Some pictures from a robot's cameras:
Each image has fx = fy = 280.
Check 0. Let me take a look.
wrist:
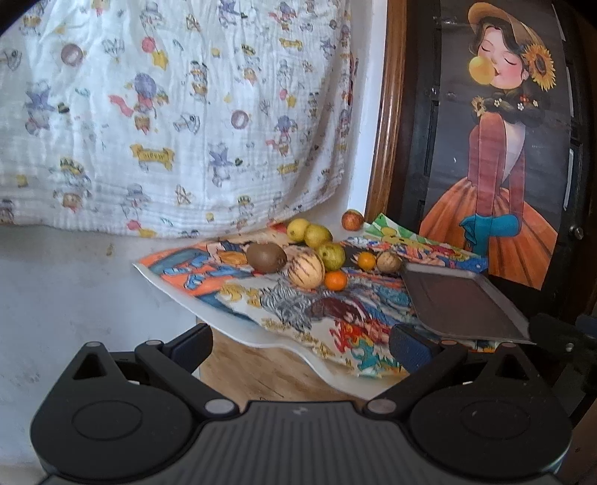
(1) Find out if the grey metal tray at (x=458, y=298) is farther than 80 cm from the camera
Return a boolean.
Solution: False
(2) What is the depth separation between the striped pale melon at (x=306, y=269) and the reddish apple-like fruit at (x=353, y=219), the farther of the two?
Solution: About 44.9 cm further away.
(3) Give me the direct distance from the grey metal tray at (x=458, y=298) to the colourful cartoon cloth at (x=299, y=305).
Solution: It comes to 29.0 cm.
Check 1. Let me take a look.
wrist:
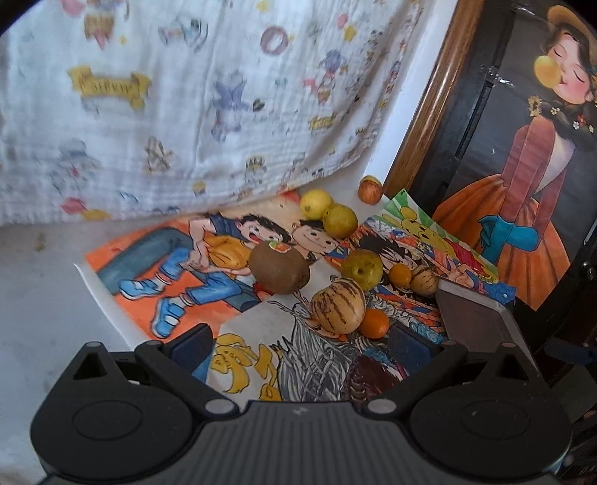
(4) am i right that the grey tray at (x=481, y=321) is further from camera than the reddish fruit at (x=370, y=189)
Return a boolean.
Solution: False
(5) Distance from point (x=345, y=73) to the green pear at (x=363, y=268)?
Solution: Somewhere around 28.4 cm.
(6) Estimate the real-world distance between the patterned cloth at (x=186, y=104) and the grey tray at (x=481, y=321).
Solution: The distance is about 49.6 cm.
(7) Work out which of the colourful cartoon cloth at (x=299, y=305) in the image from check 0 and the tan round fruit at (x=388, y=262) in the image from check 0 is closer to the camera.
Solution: Should be the colourful cartoon cloth.
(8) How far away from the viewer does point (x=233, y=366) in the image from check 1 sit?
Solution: Somewhere near 18.1 cm.
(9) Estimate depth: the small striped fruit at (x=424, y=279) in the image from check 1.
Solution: The depth is 36.7 cm.
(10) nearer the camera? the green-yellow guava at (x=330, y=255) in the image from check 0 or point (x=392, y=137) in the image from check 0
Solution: The green-yellow guava at (x=330, y=255) in the image from check 0 is nearer the lens.
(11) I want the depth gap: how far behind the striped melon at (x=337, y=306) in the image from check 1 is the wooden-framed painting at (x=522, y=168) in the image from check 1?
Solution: Just about 43.9 cm.
